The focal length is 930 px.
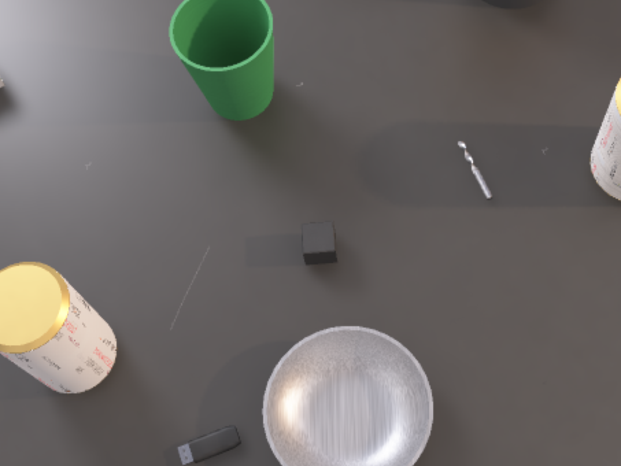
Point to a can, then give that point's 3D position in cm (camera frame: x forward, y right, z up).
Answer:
(45, 328), at (62.8, -17.7, -6.4)

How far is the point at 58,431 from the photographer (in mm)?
725

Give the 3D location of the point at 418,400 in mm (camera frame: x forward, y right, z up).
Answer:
(690, 81, -125)

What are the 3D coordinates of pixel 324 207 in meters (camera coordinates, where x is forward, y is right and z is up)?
(0.779, 0.012, 0.021)

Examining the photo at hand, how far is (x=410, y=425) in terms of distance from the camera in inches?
27.13

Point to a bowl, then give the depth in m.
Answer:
(347, 410), 0.706 m

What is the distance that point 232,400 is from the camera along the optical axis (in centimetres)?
72.1

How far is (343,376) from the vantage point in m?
0.716

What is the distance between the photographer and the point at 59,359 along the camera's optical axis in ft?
2.165

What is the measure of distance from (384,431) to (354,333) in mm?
76

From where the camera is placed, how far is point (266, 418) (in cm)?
68.4

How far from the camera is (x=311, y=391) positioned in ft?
2.341

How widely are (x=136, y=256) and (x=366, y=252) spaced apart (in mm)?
192

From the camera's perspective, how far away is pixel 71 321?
25.37 inches

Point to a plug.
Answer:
(209, 446)
